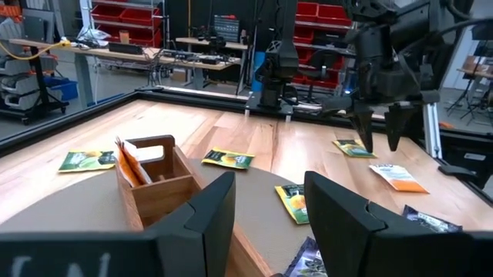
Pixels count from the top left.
my fingertips and the wooden tray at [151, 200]: how far apart? (Unit: inches)
=> 7.5
From the jaws, how far left or right is the packet at [394, 173]? (Unit: inches)
=> 9.6 right
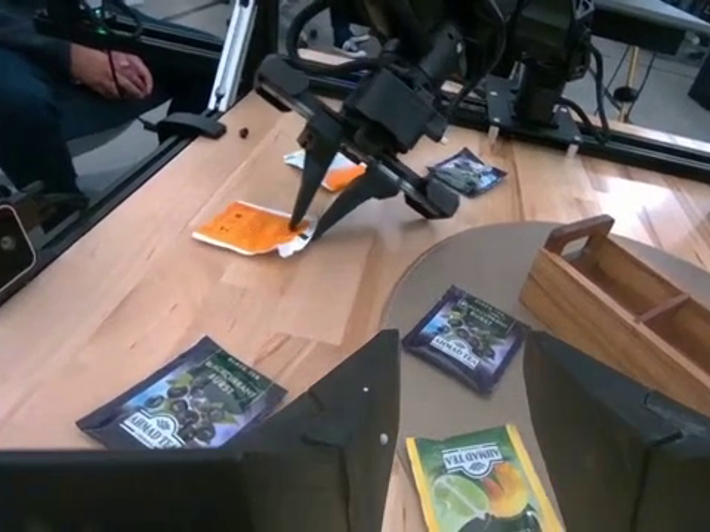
my fingertips and the orange-and-white packet at [247, 229]: how far apart? (Unit: inches)
=> 12.1
From the jaws, how far left or right is the yellow-green packet at [481, 492]? (Unit: inches)
=> 0.7 right
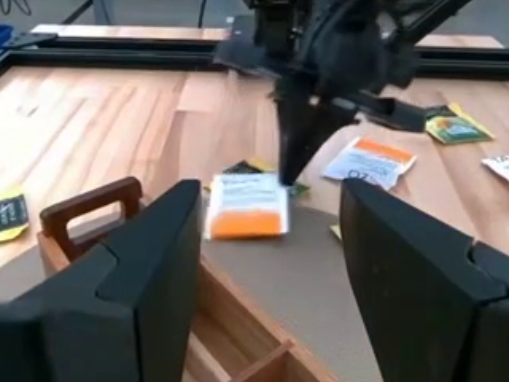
my fingertips and the wooden tray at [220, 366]: how far apart? (Unit: inches)
=> 8.6
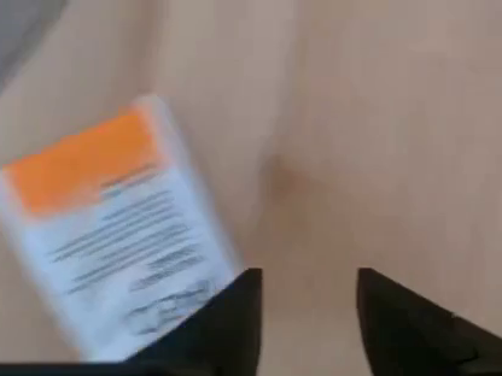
my fingertips and the orange-and-white packet: how far apart? (Unit: inches)
=> 3.3
